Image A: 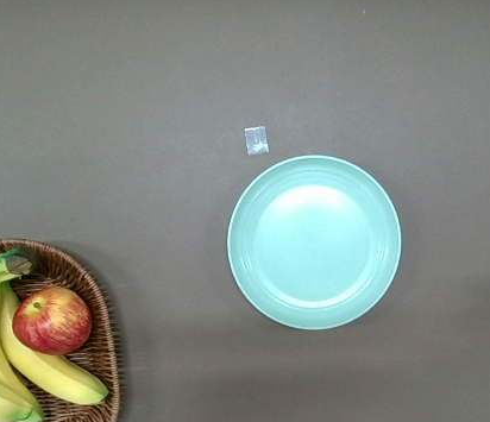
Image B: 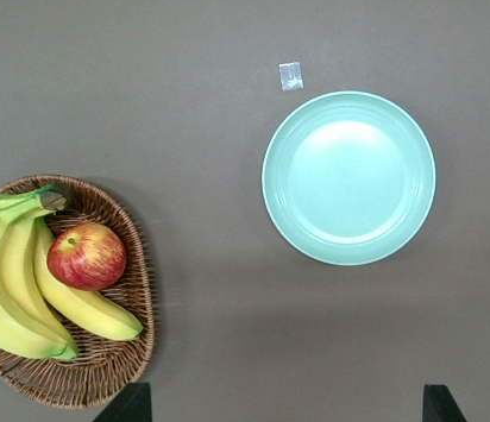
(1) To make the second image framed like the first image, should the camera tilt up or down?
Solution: Up
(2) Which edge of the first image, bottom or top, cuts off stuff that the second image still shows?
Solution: Bottom
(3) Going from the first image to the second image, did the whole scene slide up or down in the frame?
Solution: Up
